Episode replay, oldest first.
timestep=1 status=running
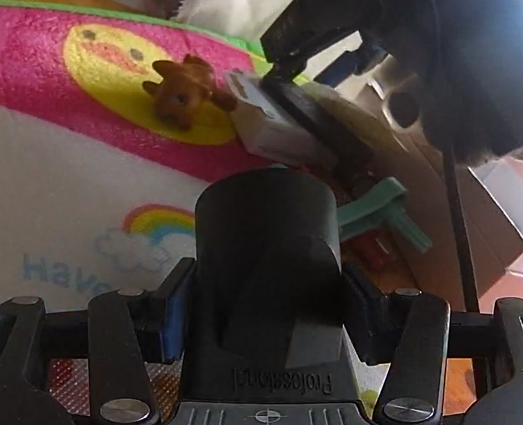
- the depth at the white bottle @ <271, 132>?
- 279 mm
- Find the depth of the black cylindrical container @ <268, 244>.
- 116 mm
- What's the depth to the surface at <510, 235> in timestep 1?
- 224 mm
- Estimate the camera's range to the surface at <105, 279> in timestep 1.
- 155 mm
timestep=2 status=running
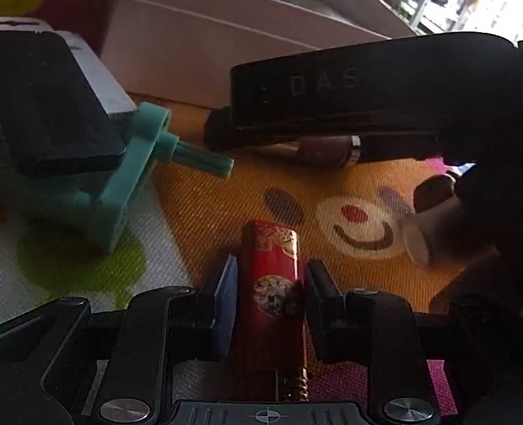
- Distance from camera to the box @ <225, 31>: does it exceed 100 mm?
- Yes
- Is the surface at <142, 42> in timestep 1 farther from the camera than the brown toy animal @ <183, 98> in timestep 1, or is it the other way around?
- The surface at <142, 42> in timestep 1
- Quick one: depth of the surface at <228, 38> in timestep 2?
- 227 mm
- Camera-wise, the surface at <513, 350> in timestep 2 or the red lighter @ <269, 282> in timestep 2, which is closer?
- The surface at <513, 350> in timestep 2
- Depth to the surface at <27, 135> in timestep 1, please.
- 180 mm
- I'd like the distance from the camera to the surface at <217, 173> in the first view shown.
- 246 mm
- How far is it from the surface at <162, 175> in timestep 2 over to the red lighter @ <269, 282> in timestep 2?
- 79 mm
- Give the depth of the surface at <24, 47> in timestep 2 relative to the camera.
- 171 mm
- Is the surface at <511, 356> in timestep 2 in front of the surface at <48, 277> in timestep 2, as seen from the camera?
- Yes
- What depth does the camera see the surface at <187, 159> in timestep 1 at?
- 242 mm
